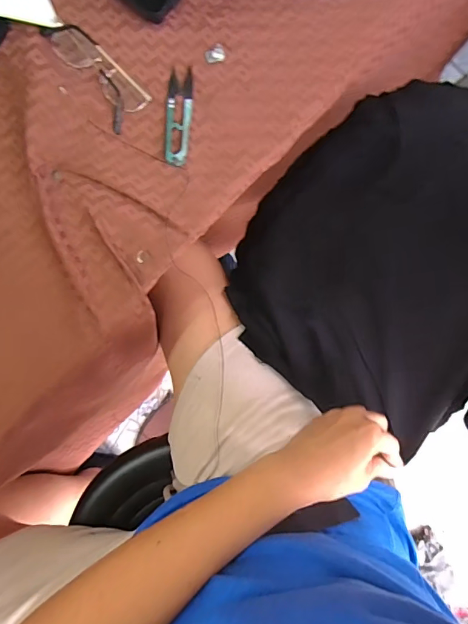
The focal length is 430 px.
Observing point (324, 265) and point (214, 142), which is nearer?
point (214, 142)

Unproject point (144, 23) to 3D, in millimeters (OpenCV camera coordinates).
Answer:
(-92, -297, 439)

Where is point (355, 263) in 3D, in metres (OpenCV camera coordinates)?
(0.139, -0.055, 0.487)

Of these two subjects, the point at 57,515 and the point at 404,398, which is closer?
the point at 404,398

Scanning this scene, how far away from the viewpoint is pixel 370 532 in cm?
40.4

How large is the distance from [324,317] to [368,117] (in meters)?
0.278

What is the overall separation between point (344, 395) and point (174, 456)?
0.732ft

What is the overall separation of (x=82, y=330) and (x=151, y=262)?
0.092 meters

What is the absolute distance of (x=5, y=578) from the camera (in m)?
0.484

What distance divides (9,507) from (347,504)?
514 millimetres

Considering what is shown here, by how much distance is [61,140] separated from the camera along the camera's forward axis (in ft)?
1.365

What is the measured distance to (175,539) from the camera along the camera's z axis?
12.40 inches

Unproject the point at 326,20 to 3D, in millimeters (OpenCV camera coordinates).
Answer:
(95, -299, 436)

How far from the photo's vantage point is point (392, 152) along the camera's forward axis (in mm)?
522

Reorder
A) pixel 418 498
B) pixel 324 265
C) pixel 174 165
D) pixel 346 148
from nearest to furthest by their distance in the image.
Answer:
pixel 174 165 → pixel 324 265 → pixel 346 148 → pixel 418 498

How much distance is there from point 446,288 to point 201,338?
0.282 metres

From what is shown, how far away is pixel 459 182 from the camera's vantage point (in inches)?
19.27

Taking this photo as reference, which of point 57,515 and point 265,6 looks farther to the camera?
point 57,515

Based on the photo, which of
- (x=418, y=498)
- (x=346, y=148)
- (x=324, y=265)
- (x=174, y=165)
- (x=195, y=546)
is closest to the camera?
(x=195, y=546)

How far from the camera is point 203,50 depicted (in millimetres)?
435

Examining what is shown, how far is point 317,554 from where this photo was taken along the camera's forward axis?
0.327 meters

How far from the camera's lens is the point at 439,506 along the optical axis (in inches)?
39.40

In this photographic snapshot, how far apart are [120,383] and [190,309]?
12.2 cm
